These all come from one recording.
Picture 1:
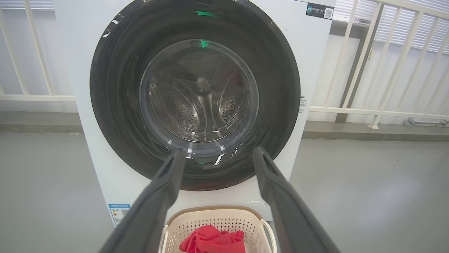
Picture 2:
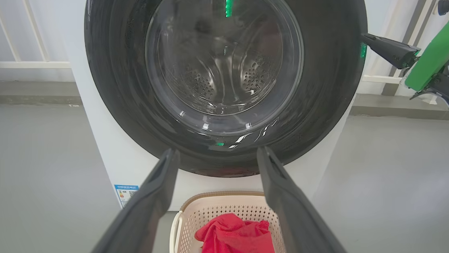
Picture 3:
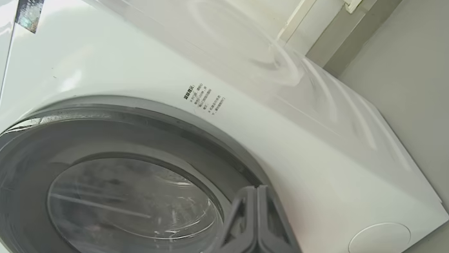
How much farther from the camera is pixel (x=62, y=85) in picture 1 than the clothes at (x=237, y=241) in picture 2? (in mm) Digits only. 620
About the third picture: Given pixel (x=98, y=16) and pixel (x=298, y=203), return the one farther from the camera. pixel (x=298, y=203)
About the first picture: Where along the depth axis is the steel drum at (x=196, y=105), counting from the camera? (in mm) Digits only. 486
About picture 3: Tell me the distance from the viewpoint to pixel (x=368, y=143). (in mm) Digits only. 550
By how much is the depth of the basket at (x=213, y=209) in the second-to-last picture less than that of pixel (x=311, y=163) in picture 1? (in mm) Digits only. 613
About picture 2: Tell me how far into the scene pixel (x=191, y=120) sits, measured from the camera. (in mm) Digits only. 474
